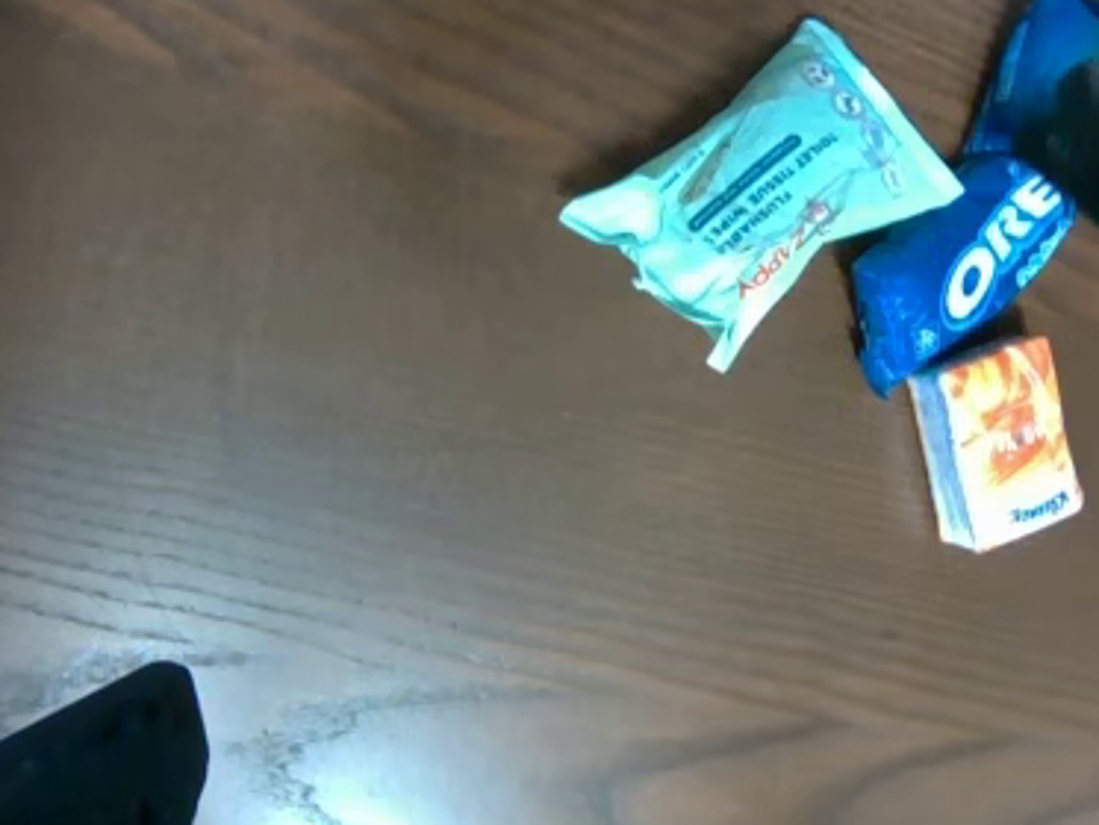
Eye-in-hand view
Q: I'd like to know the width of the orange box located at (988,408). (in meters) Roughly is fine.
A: Approximately 0.05 m.
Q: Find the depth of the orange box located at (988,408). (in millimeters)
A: Approximately 361 mm.
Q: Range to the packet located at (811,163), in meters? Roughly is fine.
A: Approximately 0.32 m.
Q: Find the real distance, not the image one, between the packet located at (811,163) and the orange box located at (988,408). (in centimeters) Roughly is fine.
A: Approximately 12 cm.
